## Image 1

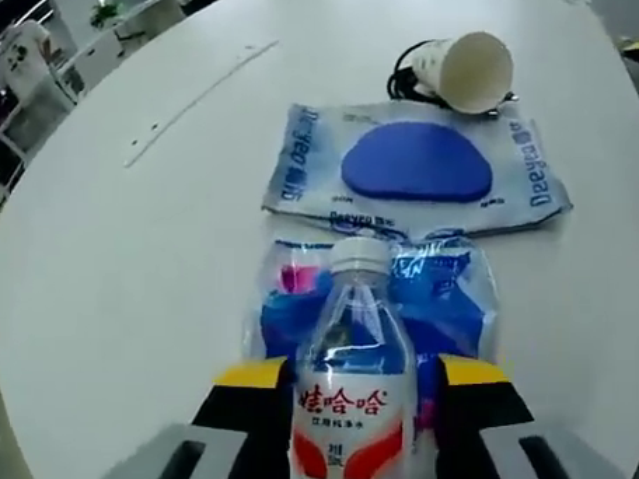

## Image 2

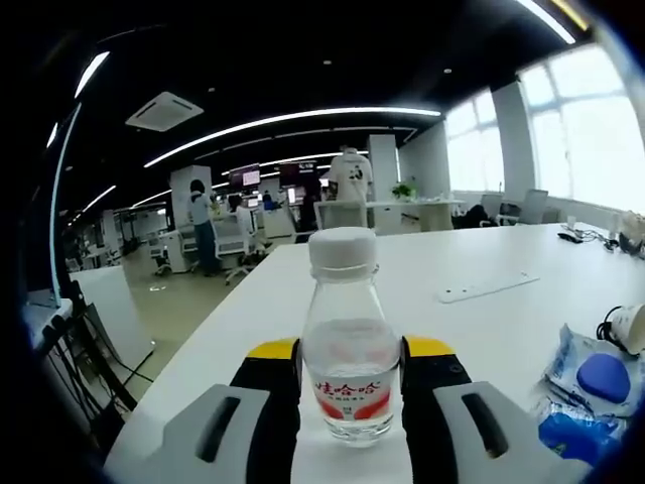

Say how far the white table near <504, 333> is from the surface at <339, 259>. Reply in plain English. ~29.6 centimetres
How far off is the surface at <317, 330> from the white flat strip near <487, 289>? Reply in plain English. Close to 40.9 centimetres.
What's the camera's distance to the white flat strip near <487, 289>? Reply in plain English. Maybe 36.1 centimetres.
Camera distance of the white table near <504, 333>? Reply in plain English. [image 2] About 22.8 centimetres.
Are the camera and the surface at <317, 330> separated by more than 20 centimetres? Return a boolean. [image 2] false
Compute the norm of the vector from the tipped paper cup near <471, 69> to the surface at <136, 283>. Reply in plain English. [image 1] 32.6 centimetres or so.
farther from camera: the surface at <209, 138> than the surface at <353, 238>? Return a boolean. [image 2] true
